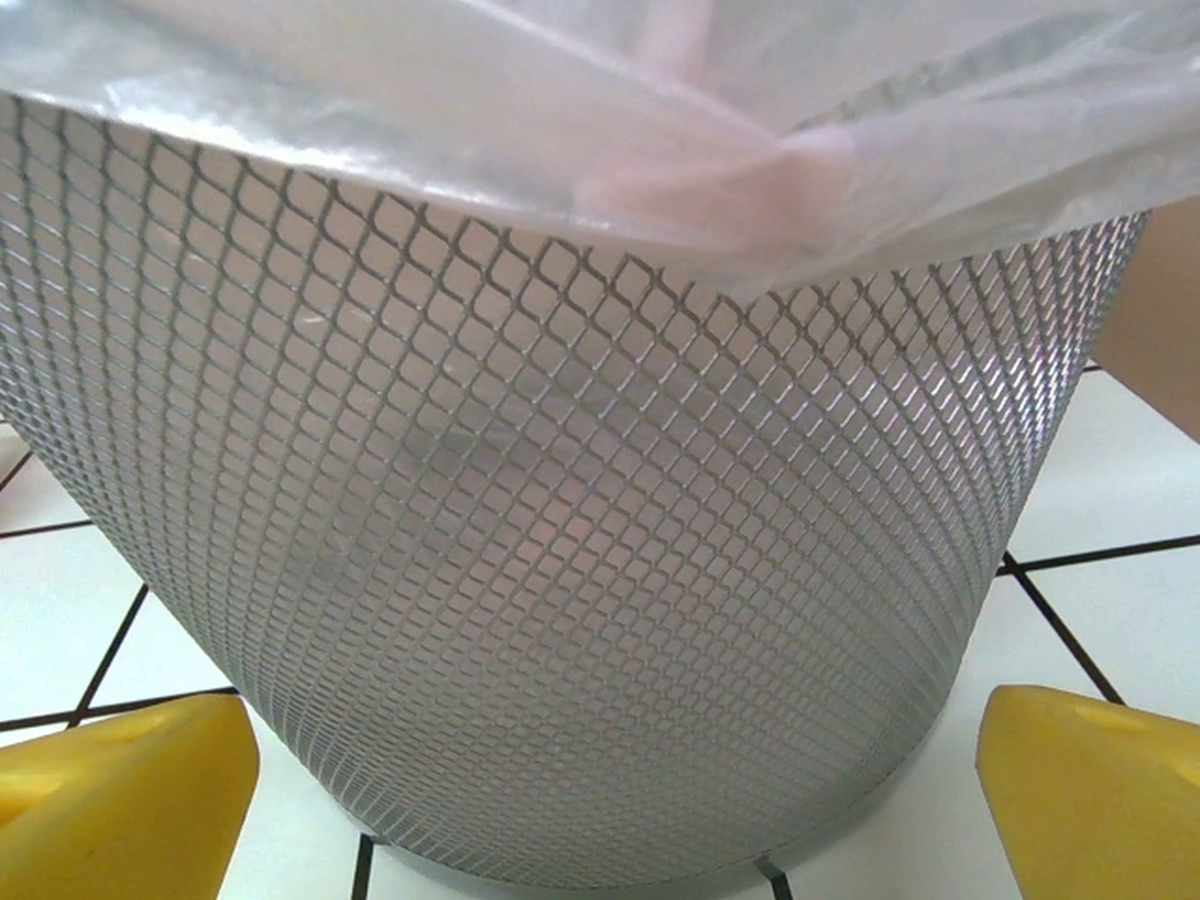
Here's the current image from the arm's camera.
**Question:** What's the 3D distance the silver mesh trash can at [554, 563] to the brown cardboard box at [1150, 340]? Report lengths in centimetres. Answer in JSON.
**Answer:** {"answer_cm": 35.9}

